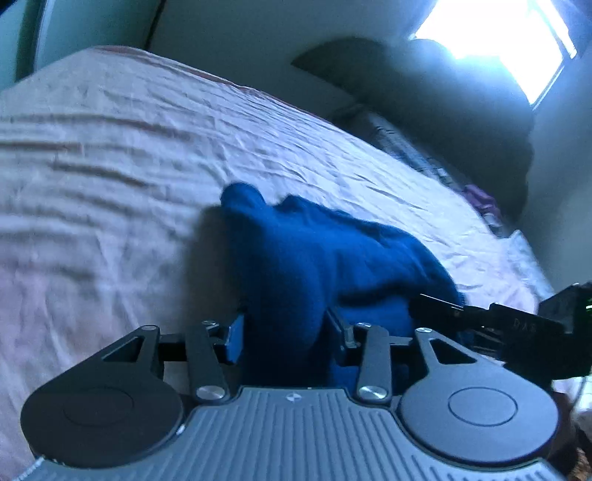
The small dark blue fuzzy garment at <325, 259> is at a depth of 19 centimeters.
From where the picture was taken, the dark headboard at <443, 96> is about 118 centimeters away.
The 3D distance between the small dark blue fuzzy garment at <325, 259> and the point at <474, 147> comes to 172 centimeters.
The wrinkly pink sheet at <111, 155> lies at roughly 21 centimeters from the camera.
